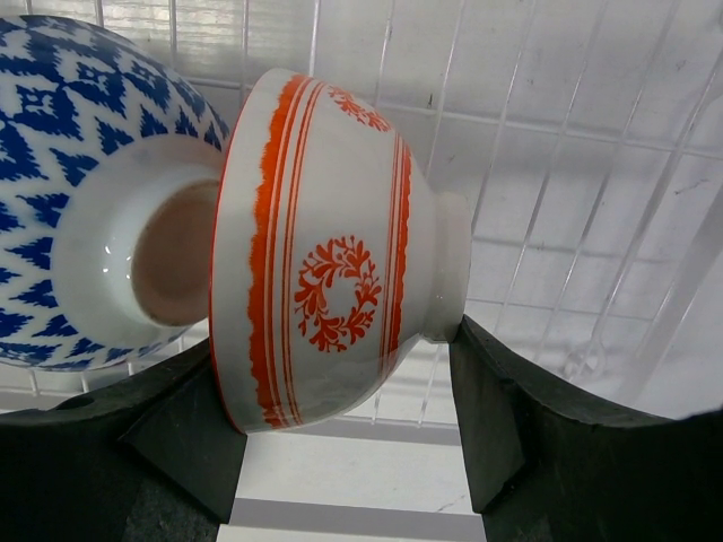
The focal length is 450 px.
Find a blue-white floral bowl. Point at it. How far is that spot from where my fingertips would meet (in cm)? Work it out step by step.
Where the fingertips would meet: pixel (354, 324), depth ≈ 14.9 cm
Blue-white floral bowl: pixel (114, 147), depth ≈ 11.4 cm
Ahead = object depth - fingertip depth = 11.4 - 14.9 = -3.5 cm
Right of the fingertips ≈ -6.1 cm
Down from the fingertips ≈ -5.0 cm
Straight-line distance = √(ahead² + right² + down²) = √((-3.5)² + (-6.1)² + (-5.0)²) = 8.6 cm
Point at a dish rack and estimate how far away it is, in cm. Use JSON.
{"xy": [568, 113], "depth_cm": 22.1}
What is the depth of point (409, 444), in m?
0.320
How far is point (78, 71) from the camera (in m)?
0.113
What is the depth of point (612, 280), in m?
0.264
